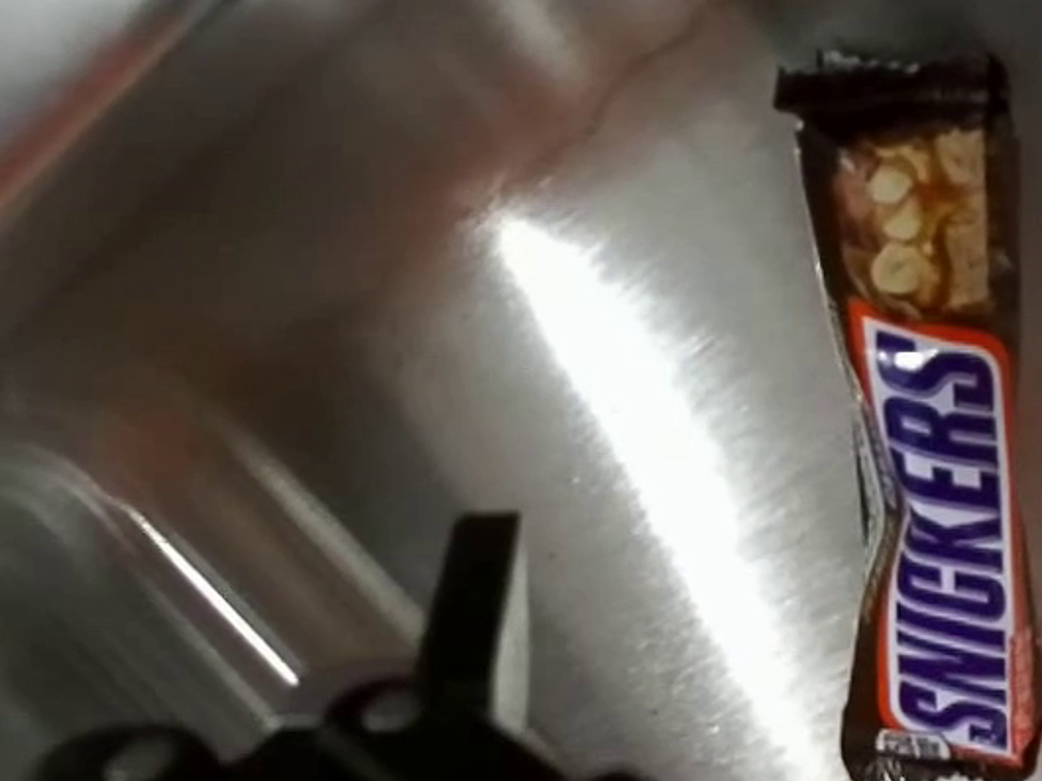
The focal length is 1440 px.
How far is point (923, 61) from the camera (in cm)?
22.5
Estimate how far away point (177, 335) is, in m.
0.24
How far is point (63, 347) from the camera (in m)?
0.23
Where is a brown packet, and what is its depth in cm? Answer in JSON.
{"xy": [911, 160], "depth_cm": 20.9}
